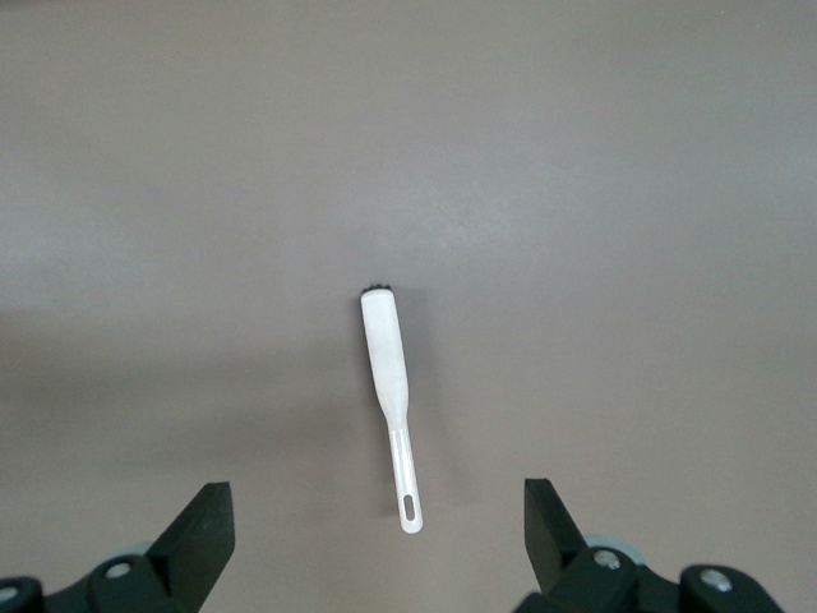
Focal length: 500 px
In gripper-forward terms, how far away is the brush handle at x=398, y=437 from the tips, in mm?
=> 409 mm.
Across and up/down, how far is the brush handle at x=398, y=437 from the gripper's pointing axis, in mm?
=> 1 mm left / 141 mm down.
